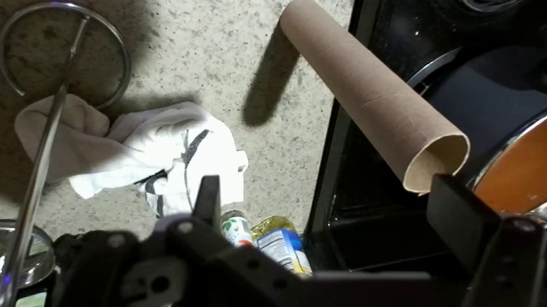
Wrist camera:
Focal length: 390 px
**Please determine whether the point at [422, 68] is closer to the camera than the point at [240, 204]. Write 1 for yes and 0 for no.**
1

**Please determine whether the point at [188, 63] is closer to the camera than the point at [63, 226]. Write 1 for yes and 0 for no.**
1

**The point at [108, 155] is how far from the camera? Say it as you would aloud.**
Four hundred forty-four millimetres.

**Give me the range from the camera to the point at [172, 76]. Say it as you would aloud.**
Four hundred sixty-two millimetres.

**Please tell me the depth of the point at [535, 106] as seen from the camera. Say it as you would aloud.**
Four hundred twenty-six millimetres.

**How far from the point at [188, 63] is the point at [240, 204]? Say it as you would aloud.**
Two hundred sixty-six millimetres.

